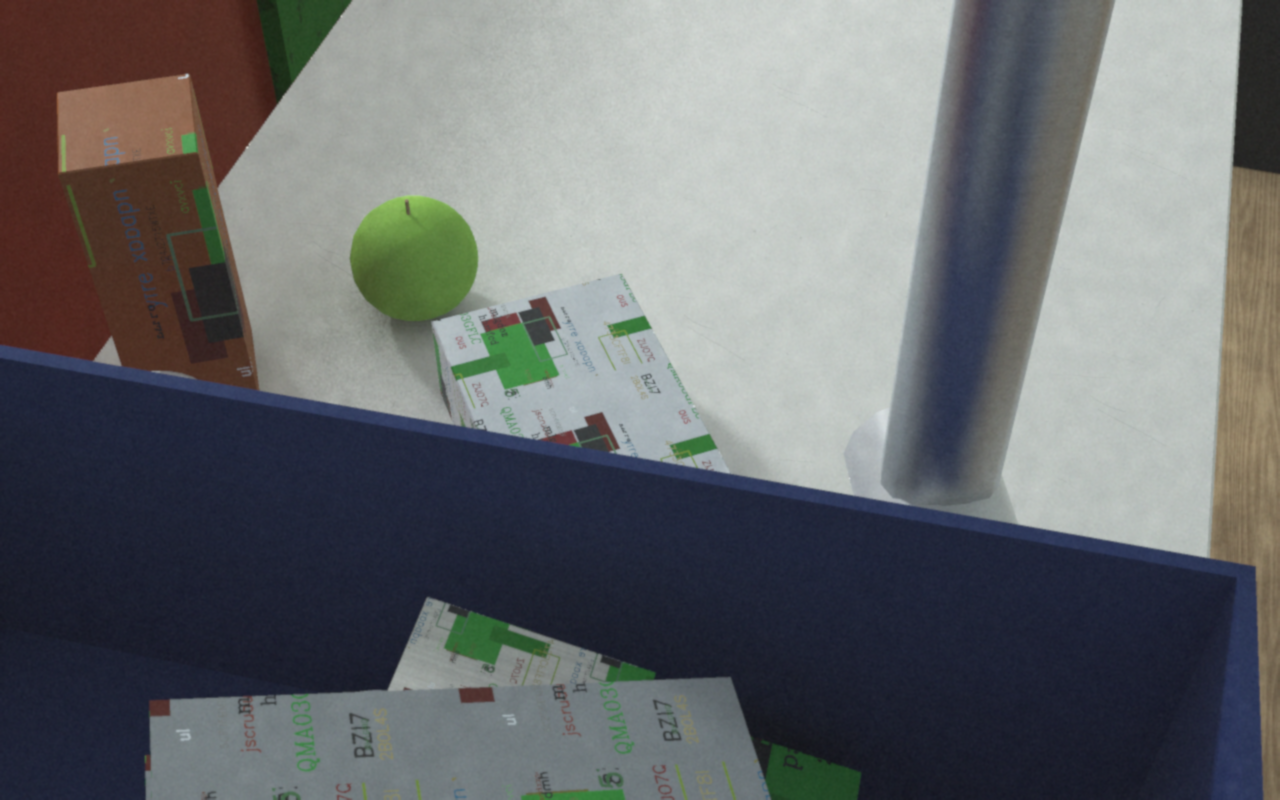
From the lens, the box at pixel 155,229 is about 85 centimeters away.
The z-distance from the camera to point 101,226 is 84 centimeters.
In this image, the depth of point 66,24 is roughly 148 centimeters.
Relative to the camera, point 578,102 sits at a depth of 117 centimeters.
Point 560,628 has a depth from the camera of 73 centimeters.
